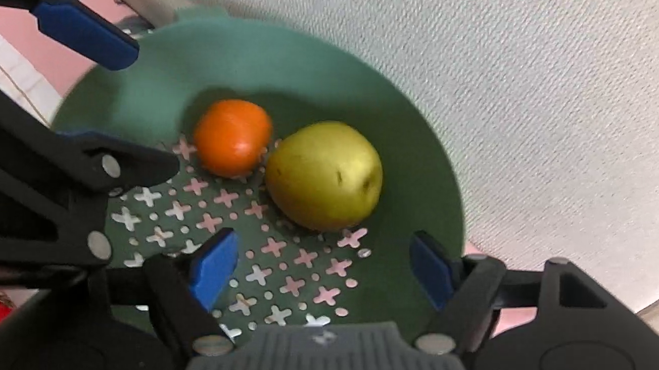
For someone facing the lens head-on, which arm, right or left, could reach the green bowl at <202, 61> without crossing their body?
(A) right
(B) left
(A)
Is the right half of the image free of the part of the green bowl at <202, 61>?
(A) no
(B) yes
(B)
